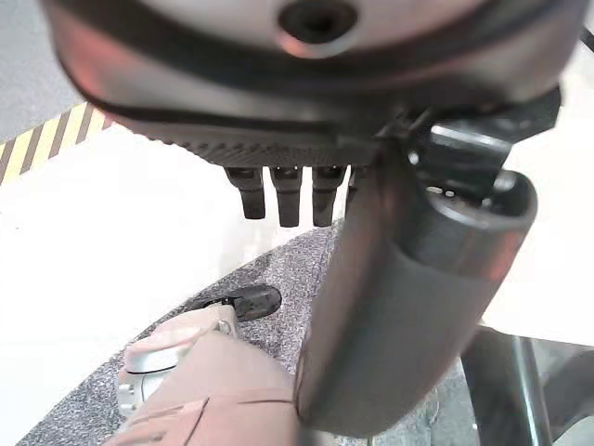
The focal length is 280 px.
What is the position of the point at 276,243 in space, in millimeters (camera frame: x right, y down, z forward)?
(-81, 20, 636)

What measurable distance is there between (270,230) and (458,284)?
0.59m

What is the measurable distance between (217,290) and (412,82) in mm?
609

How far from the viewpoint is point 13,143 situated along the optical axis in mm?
612

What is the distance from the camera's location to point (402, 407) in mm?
93

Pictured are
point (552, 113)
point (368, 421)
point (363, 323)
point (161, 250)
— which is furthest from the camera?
point (161, 250)

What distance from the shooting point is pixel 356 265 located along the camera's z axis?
7.6 centimetres

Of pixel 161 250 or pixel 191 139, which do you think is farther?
pixel 161 250

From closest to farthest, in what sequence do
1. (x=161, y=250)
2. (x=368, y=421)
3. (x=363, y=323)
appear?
(x=363, y=323), (x=368, y=421), (x=161, y=250)

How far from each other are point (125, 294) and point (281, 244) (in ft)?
1.10

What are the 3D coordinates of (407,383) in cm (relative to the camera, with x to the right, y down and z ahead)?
(2.9, 4.5, 8.5)

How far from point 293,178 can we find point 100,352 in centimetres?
62.3

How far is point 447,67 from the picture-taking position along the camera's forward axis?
0.159 ft

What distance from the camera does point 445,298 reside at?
6.5 centimetres

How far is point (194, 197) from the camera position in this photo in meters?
0.63

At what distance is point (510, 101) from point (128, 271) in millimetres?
689

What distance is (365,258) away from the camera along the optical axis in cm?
7.2

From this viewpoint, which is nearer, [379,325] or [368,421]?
[379,325]

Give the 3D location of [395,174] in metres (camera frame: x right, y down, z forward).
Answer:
(0.019, -0.014, 0.063)

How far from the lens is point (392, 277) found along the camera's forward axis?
2.64 inches

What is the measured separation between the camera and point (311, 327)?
11.0cm

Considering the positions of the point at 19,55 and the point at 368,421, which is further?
the point at 19,55

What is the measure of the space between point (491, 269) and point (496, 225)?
11mm
